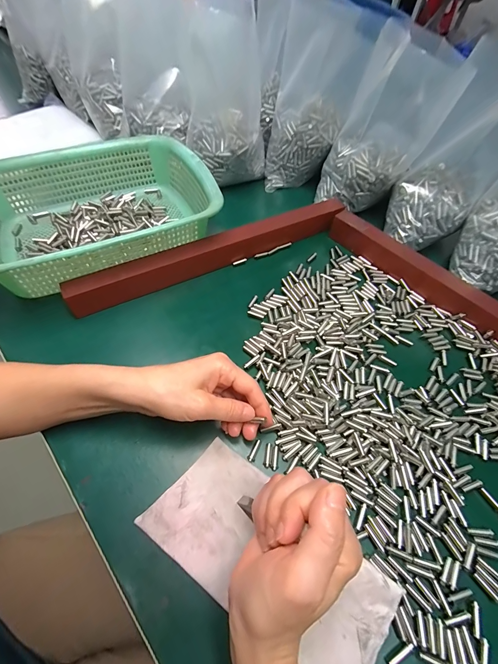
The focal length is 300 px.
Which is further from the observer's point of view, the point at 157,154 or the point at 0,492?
the point at 0,492

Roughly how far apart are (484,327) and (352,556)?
32.2 centimetres

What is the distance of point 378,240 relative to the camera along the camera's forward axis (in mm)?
418

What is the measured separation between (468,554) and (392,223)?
39.2 centimetres

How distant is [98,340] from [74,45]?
57.5 cm

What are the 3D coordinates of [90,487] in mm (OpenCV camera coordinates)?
(-137, 134, 258)

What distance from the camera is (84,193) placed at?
464 millimetres

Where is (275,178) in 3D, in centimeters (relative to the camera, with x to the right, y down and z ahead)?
(4.7, -26.9, 52.7)

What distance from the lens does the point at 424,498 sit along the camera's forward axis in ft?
0.853

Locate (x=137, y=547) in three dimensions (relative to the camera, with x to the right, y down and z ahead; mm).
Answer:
(-88, 170, 236)

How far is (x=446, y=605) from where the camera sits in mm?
219

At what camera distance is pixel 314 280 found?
16.00 inches

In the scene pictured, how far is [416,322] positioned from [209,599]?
1.148 feet

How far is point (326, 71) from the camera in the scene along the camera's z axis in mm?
398

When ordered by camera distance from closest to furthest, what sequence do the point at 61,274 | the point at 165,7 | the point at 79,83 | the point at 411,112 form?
the point at 61,274, the point at 411,112, the point at 165,7, the point at 79,83

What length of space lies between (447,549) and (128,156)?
1.972 feet

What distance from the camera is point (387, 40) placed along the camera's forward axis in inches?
14.69

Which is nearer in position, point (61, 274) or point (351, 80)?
point (61, 274)

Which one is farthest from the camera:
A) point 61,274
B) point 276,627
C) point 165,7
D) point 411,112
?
point 165,7

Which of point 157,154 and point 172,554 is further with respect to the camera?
point 157,154

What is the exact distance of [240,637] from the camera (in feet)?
0.523

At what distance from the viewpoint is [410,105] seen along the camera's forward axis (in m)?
0.391

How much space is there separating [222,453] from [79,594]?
226mm
